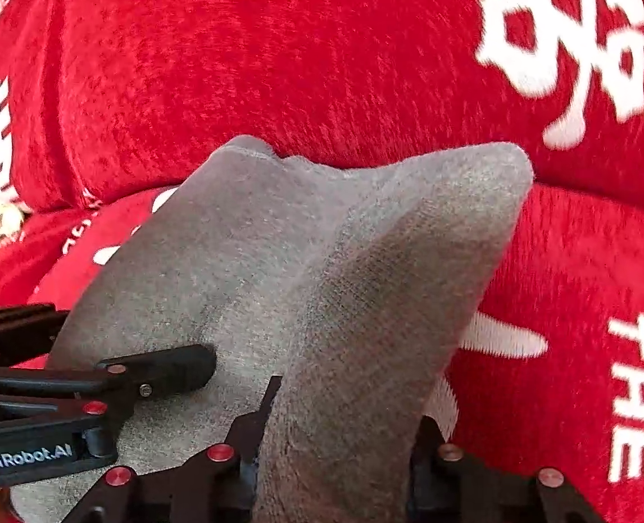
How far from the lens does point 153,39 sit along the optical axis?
21.8cm

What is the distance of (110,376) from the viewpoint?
9.6cm

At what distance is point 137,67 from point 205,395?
0.277m

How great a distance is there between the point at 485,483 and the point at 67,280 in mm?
404

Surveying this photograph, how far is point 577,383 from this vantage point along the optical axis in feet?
0.413

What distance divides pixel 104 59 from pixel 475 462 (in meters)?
0.388

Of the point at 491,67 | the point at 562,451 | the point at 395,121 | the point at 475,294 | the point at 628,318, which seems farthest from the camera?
the point at 395,121

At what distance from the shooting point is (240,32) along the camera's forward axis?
0.201 metres

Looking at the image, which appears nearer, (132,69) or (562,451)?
(562,451)

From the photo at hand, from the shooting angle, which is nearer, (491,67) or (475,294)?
(475,294)

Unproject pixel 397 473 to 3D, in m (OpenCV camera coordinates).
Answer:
(0.018, 0.051, 0.070)

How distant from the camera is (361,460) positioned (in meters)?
0.071

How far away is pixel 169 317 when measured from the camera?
14.2 centimetres

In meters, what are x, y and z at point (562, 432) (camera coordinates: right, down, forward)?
(0.108, 0.073, 0.112)

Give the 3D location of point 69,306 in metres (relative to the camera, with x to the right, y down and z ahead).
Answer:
(-0.240, 0.035, 0.262)

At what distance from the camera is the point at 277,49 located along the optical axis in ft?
0.672

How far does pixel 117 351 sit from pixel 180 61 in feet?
0.736

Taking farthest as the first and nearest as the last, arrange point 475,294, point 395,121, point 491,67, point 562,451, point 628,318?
point 395,121 → point 491,67 → point 628,318 → point 562,451 → point 475,294

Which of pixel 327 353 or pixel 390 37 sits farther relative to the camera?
pixel 390 37

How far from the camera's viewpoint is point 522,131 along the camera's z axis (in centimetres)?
19.2

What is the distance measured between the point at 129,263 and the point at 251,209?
0.242ft

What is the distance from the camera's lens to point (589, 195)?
214 mm

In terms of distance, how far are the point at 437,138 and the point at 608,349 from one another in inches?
6.88
